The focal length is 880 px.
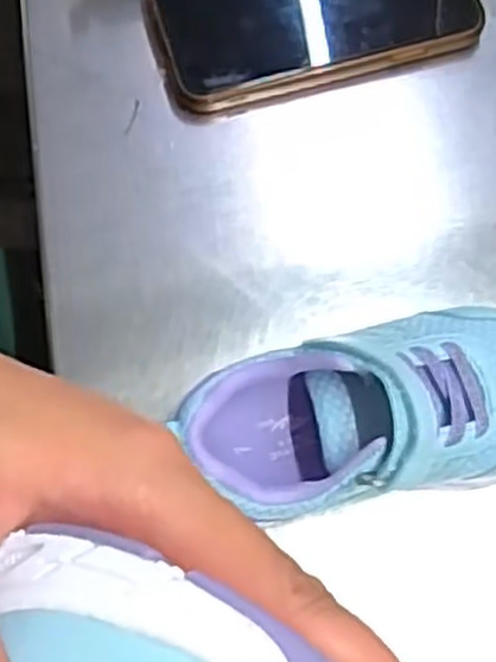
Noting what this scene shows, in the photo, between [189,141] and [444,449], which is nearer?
[444,449]

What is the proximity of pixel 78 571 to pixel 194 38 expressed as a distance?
0.315m

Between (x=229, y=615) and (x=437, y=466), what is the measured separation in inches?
7.57

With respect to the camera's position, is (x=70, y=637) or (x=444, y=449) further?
(x=444, y=449)

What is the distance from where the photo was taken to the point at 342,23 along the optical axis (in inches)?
16.10

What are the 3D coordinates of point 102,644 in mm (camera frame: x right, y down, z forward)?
(-23, 49, 143)

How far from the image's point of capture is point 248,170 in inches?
15.72

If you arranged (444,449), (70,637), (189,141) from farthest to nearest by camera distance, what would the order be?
1. (189,141)
2. (444,449)
3. (70,637)

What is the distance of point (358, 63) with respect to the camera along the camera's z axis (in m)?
0.408

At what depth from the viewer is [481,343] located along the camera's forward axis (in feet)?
1.099

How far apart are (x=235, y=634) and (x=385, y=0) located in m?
0.345

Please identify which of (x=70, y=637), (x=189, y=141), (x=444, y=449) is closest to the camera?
(x=70, y=637)

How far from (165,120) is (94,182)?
0.048m

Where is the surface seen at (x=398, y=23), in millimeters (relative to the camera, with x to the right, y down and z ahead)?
(71, -146, 407)

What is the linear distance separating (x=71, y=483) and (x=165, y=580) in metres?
0.033

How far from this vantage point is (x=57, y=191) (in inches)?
15.39

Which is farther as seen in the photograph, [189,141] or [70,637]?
[189,141]

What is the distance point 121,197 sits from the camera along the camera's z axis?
1.273ft

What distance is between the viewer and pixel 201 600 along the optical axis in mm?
141

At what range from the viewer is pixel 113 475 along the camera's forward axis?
16.9cm

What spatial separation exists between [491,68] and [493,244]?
9.4 cm

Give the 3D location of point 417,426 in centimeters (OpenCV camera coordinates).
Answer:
(5.6, 3.1, 29.0)

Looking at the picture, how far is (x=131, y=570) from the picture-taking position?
0.146 m
